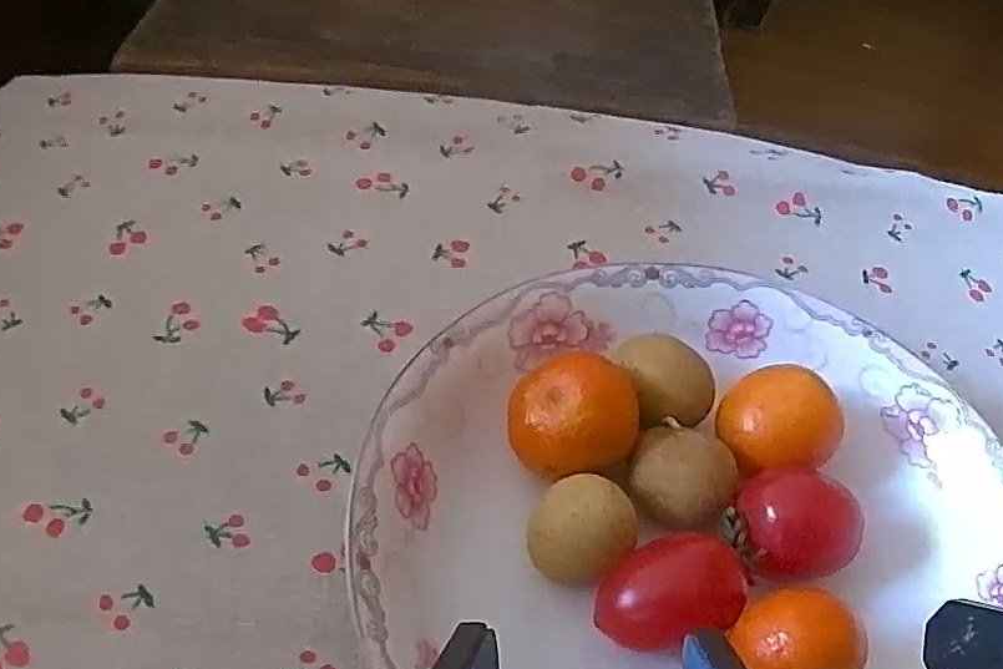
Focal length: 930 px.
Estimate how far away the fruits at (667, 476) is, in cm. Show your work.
Physical span ~ 2.7 cm
Endpoints: (630, 470), (735, 488)
Span in pixels = sqrt((735 - 630)**2 + (488 - 470)**2) = 107 px
Distance = focal length * physical span / span in pixels = 930 * 2.7 / 107 = 23.5 cm
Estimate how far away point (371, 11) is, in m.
0.39
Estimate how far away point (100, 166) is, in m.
0.30
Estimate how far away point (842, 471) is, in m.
0.27
